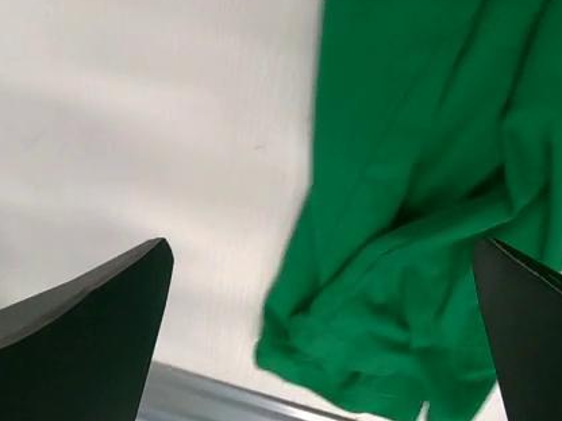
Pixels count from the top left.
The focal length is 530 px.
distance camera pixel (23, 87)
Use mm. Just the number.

347

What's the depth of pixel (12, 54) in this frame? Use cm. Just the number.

34

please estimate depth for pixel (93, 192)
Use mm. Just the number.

370

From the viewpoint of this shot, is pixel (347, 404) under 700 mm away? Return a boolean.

True

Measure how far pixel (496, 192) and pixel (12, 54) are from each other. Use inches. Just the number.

12

